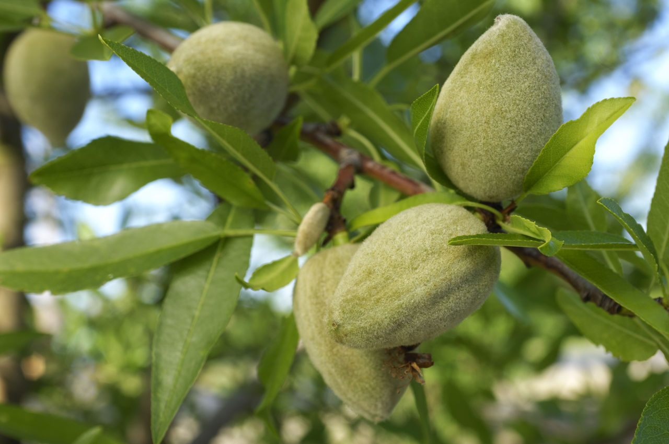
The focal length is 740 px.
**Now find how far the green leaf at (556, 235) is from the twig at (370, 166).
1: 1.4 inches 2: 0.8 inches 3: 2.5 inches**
3

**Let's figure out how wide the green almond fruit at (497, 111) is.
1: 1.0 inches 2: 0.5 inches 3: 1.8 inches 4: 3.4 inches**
1

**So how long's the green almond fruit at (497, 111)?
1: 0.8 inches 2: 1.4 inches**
2

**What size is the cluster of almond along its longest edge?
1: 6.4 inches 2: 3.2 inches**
2

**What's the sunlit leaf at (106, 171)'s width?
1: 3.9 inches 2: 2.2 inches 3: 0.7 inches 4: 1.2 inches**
3

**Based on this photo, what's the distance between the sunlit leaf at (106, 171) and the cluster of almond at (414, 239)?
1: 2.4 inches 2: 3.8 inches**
2

